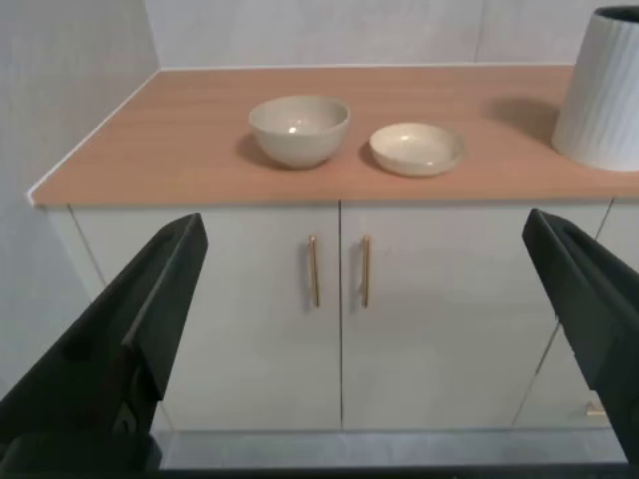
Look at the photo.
Q1. Tell me if the bowl at 300,140 would slide into a 200 mm opening without touching the sides. (yes/no)
A1. Yes

Q2. How far away does the bowl at 300,140 sit from the point where this was shot, in mm? Tell me briefly.
A2. It's roughly 561 mm from the lens.

